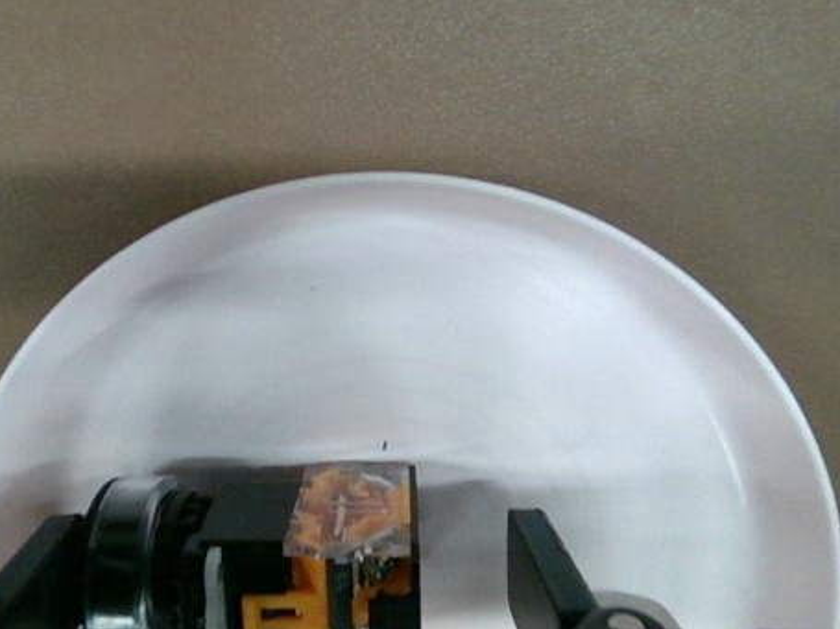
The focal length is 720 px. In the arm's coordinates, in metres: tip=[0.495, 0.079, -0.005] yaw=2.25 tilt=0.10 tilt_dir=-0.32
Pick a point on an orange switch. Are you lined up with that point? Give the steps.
Orange switch: at (298, 576)
Spot straight below the gripper: (296, 524)
Gap right in the image ≈ 0.005 m
Gap up in the image ≈ 0.008 m (measured parallel to the ground, though from here the point appears below the landing spot)
Image right, in the arm's axes = (cos(yaw), sin(yaw)) = (cos(2.25), sin(2.25)) = (-0.628, 0.778)
Image up, in the arm's axes = (-sin(yaw), cos(yaw)) = (-0.778, -0.628)
Move = gap right · image right + gap up · image up = 0.005 · (-0.628, 0.778) + 0.008 · (-0.778, -0.628) = (-0.009, -0.001) m
New position = tip + move = (0.495, 0.079) + (-0.009, -0.001) = (0.486, 0.078) m
Length of the move = √((-0.009)² + (-0.001)²) = 0.009 m
Lined up (within 0.02 m)? 0.009 < 0.02, so yes
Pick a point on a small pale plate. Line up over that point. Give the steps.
Small pale plate: at (488, 338)
Spot straight below the gripper: (296, 524)
Gap right in the image ≈ 0.042 m
Gap up in the image ≈ 0.044 m
Image right, in the arm's axes = (cos(yaw), sin(yaw)) = (cos(2.25), sin(2.25)) = (-0.628, 0.778)
Image up, in the arm's axes = (-sin(yaw), cos(yaw)) = (-0.778, -0.628)
Move = gap right · image right + gap up · image up = 0.042 · (-0.628, 0.778) + 0.044 · (-0.778, -0.628) = (-0.061, 0.005) m
New position = tip + move = (0.495, 0.079) + (-0.061, 0.005) = (0.434, 0.084) m
Length of the move = √((-0.061)² + 0.005²) = 0.061 m
Lined up already (within 0.02 m)? 0.061 ≥ 0.02, so no
